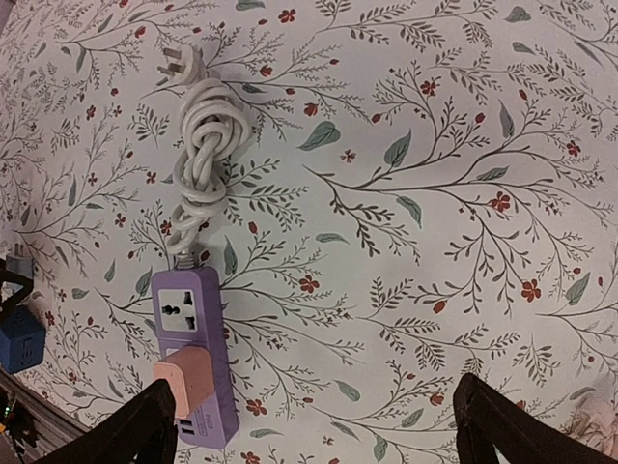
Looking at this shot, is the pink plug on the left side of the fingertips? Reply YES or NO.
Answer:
YES
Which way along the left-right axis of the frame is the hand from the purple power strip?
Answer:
Right
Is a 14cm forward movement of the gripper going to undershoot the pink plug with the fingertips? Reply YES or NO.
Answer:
NO
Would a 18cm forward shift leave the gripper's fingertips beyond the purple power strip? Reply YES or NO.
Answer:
YES
